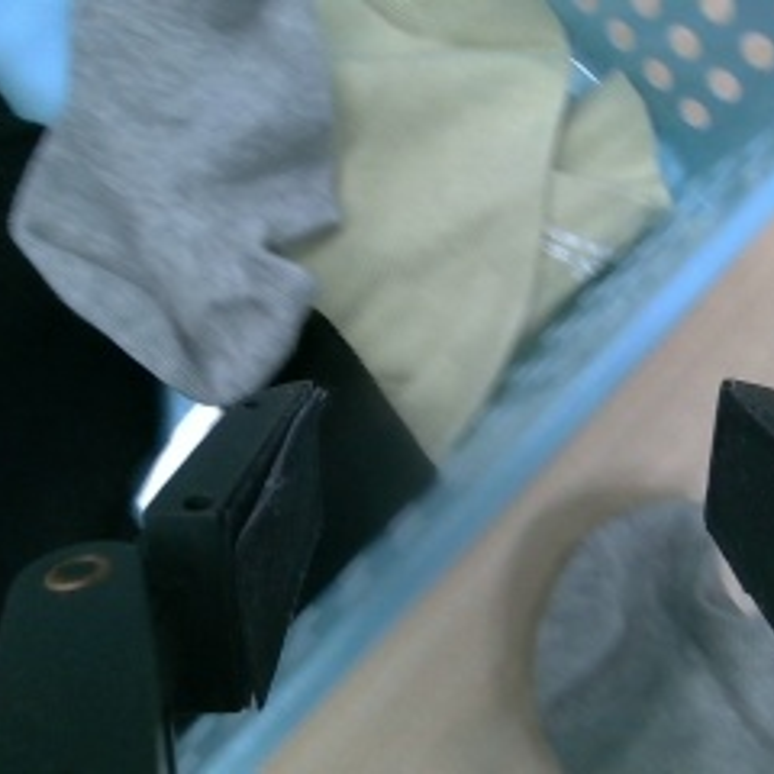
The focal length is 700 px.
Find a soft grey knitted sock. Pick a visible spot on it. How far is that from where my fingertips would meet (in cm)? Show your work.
Where the fingertips would meet: pixel (508, 433), depth ≈ 11.4 cm
Soft grey knitted sock: pixel (178, 175), depth ≈ 18.3 cm
Forward = object depth − fingertip depth = 18.3 − 11.4 = 6.9 cm
Right of the fingertips ≈ -8.1 cm
Down from the fingertips ≈ -6.3 cm
Straight-line distance = √(forward² + right² + down²) = √(6.9² + (-8.1)² + (-6.3)²) = 12.4 cm
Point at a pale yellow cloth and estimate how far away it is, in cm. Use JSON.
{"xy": [449, 69], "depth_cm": 19.3}
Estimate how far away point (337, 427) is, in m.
0.172
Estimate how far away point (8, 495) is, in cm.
17.7
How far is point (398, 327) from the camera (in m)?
0.193
